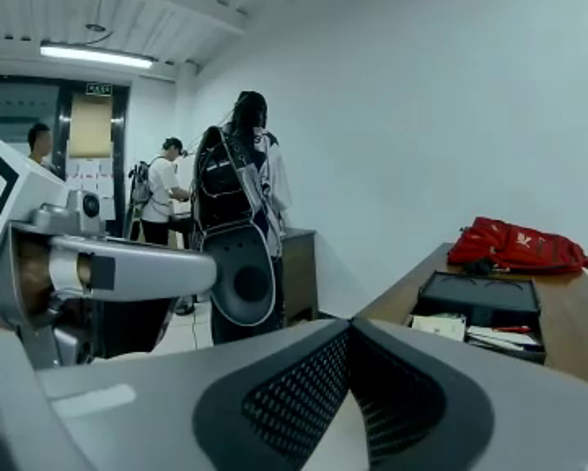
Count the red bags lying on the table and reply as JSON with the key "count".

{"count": 1}

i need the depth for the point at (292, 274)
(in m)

About 1.703 metres

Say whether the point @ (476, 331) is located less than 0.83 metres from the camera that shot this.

Yes

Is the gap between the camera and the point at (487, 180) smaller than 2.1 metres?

Yes

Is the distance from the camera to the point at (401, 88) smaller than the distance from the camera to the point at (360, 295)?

Yes

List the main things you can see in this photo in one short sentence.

A red bag and a black tray on a wooden table, grey robot parts, a few people, a backpack, a ceiling light and a doorway are in view.

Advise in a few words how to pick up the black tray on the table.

Grip its rim and keep it level.

